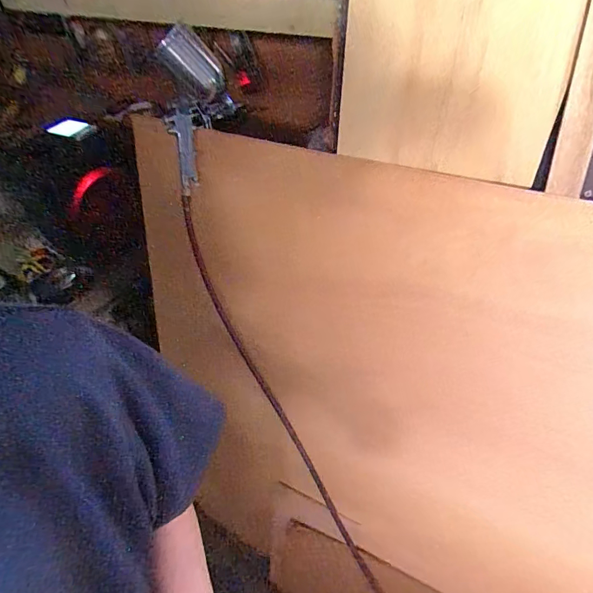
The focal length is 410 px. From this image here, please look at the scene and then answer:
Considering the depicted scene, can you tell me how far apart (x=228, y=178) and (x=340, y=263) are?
0.879 feet

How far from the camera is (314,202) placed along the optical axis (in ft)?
2.268

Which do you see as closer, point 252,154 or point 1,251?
point 252,154

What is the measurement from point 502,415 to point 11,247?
1639 millimetres

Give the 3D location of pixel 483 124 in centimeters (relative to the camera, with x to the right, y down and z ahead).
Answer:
(25.0, -23.0, 54.3)

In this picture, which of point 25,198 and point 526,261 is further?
point 25,198

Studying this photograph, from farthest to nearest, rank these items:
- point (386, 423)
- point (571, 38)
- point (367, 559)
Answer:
point (367, 559)
point (386, 423)
point (571, 38)

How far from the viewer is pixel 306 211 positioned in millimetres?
713

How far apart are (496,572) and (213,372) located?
73.3cm

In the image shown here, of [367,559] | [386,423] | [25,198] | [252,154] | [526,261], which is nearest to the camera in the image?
[526,261]

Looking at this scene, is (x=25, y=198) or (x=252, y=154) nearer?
(x=252, y=154)

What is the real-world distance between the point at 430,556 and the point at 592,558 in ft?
1.006

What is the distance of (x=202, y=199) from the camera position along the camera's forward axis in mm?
798

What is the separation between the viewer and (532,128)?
1.701ft

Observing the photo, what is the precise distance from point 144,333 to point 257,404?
34.3cm

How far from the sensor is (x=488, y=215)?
0.570m

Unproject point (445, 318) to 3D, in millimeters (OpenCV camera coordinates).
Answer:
(233, 34, 637)

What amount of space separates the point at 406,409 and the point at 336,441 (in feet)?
0.636

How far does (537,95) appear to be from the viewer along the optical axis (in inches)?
19.63

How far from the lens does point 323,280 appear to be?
0.743 m

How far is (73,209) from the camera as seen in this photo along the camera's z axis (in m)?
1.221

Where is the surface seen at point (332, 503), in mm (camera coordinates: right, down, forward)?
(86, 497, 973)

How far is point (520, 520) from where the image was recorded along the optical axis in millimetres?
758
